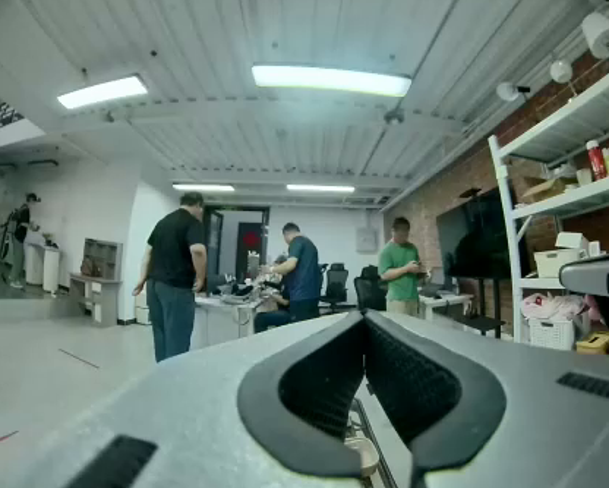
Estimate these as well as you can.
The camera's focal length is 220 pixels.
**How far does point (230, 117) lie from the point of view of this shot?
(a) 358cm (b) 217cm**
b

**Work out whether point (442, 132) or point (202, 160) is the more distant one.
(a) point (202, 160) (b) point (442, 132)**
a

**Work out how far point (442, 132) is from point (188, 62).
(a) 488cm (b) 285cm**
b

